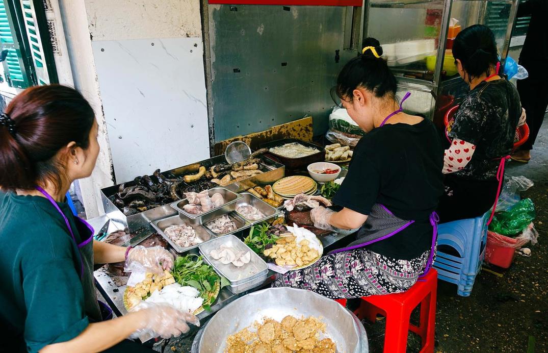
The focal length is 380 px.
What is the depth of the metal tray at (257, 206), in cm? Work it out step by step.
Opposite edges: (239, 193), (277, 215)
True size ≈ 34.1 cm
Size in pixels = √((277 - 239)² + (215 - 193)²) = 44 px
Distance = focal length · true size / size in pixels = 380 · 34.1 / 44 = 294.5 cm
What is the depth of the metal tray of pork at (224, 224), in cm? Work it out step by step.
Opposite edges: (209, 231), (245, 219)
True size ≈ 27.0 cm
Size in pixels = √((245 - 209)² + (231 - 219)²) = 38 px
Distance = focal length · true size / size in pixels = 380 · 27.0 / 38 = 270.0 cm
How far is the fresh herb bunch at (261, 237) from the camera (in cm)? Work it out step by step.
Opposite edges: (272, 226), (251, 248)
True size ≈ 20.6 cm
Size in pixels = √((272 - 251)² + (248 - 226)²) = 30 px
Distance = focal length · true size / size in pixels = 380 · 20.6 / 30 = 260.9 cm
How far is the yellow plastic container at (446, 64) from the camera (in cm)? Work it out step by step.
Opposite edges: (426, 65), (455, 65)
True size ≈ 32.3 cm
Size in pixels = 455 - 426 = 29 px
Distance = focal length · true size / size in pixels = 380 · 32.3 / 29 = 423.2 cm
